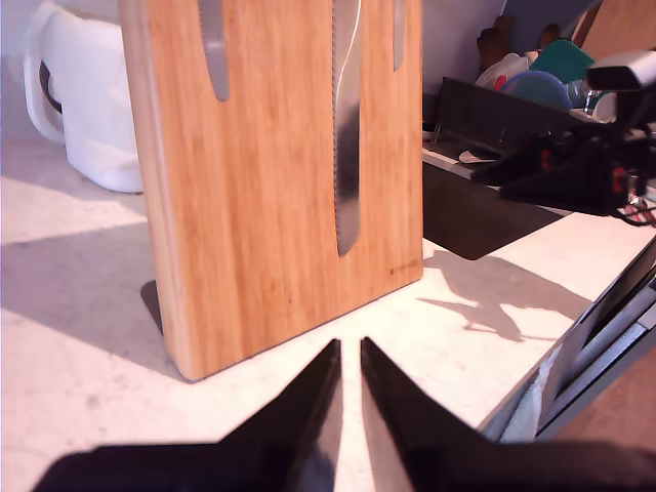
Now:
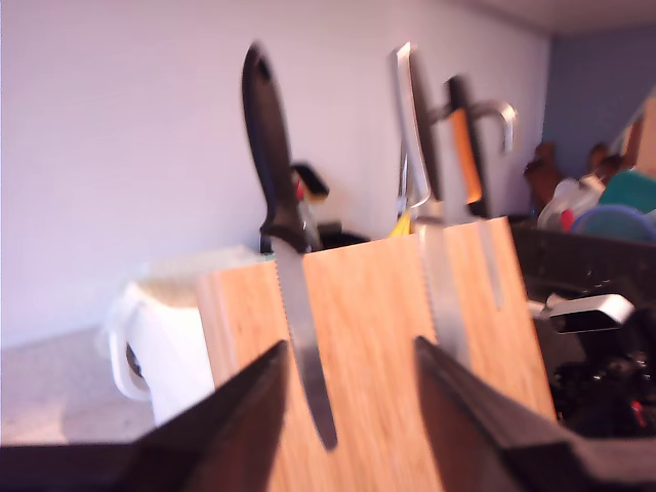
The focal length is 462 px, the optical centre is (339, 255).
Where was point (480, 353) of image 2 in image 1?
[369, 98]
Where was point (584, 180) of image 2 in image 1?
[528, 53]
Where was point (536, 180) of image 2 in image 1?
[487, 51]
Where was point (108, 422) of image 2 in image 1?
[19, 150]
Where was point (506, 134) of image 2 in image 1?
out of view
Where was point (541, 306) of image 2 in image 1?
[453, 161]
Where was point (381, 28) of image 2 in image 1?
out of view
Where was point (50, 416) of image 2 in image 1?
out of view
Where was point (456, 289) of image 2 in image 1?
[360, 32]
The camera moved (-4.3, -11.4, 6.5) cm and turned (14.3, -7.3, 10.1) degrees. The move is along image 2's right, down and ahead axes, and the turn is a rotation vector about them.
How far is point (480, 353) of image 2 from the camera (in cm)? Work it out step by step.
Same point in image 1: (369, 98)
Lens distortion: small
Without the rotation = (369, 98) rotated by (-14.3, 7.3, -10.1) degrees = (409, 210)
Disparity in y = 210 - 353 = -143 px
Pixels from centre = 210 - 255 = -45 px
Depth = (focal length * move down - pixels from centre * move ahead) / disparity = (462 * (-11.4) - (-45) * 6.5) / (-143) = (-5266.8 - (-292.5)) / (-143) = -4974.3 / (-143) = 34.8 cm
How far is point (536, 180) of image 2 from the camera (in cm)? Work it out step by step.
Same point in image 1: (487, 51)
Lens distortion: small
Without the rotation = (487, 51) rotated by (-14.3, 7.3, -10.1) degrees = (512, 145)
Disparity in y = 145 - 180 = -35 px
Pixels from centre = 145 - 255 = -110 px
Depth = (focal length * move down - pixels from centre * move ahead) / disparity = (462 * (-11.4) - (-110) * 6.5) / (-35) = (-5266.8 - (-715)) / (-35) = -4551.8 / (-35) = 130.1 cm
